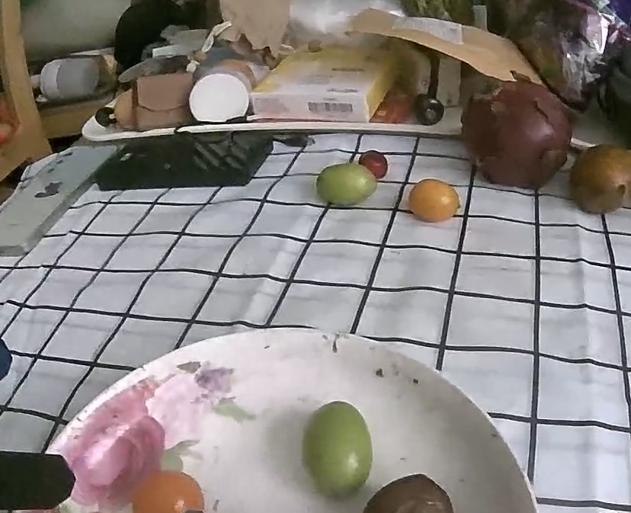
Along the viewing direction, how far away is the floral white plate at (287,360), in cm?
Approx. 24.8 cm
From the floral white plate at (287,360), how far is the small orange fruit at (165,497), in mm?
Approx. 81 mm
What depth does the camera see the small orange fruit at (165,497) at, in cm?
Approx. 19.8 cm
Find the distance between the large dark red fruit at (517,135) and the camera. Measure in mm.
Approx. 351 mm
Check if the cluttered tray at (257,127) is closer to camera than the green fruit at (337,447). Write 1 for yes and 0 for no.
0
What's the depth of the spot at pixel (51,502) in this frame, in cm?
Approx. 14.3 cm
